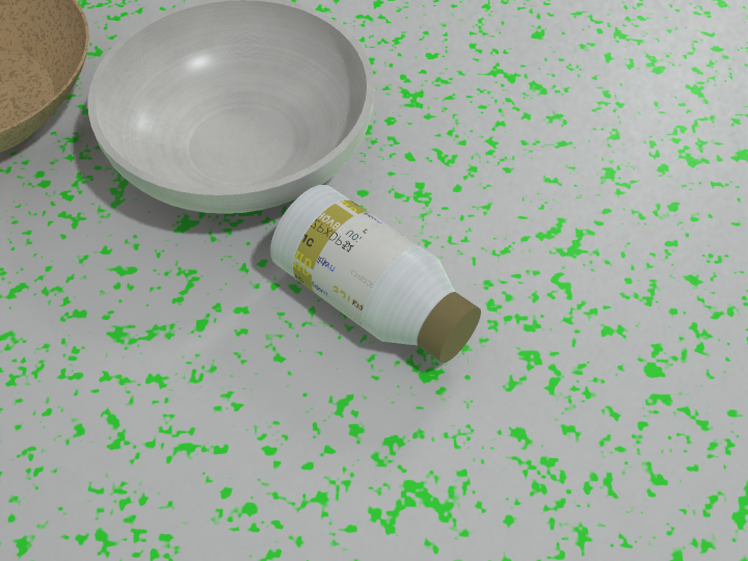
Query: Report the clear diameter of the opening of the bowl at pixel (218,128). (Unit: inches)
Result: 5.5in.
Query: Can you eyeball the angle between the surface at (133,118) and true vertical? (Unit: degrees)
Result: 51 deg.
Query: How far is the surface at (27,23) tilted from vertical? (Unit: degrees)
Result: 39 deg.
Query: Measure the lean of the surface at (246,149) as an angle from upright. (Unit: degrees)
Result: 90 deg.
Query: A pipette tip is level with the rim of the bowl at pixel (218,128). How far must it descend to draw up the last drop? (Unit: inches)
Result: 1.7in.
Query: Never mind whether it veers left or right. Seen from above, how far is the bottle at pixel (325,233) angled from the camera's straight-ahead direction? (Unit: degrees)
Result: 49 deg.
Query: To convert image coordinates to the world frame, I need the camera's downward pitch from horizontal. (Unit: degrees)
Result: 54 deg.
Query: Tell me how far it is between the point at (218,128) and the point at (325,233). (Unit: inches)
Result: 5.2in.
